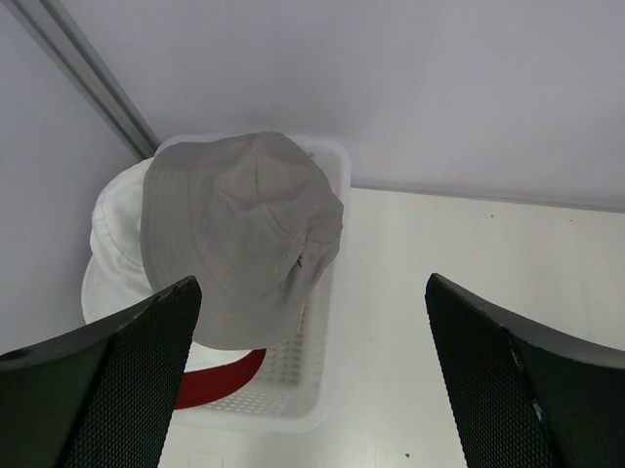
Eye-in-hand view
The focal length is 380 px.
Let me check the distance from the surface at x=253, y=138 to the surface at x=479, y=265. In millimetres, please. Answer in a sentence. The real-world distance between the surface at x=253, y=138 and the surface at x=479, y=265 is approximately 355 millimetres.
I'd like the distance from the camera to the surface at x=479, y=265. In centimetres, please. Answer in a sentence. The camera sees the surface at x=479, y=265 at a depth of 52.8 centimetres.
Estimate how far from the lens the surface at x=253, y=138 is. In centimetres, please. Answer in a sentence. The estimated depth of the surface at x=253, y=138 from the camera is 36.9 centimetres.
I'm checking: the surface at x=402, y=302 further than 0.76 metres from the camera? Nope
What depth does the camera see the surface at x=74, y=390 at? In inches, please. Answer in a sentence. The camera sees the surface at x=74, y=390 at a depth of 2.8 inches.
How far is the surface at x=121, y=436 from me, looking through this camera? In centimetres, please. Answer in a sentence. Relative to the camera, the surface at x=121, y=436 sits at a depth of 8.9 centimetres.
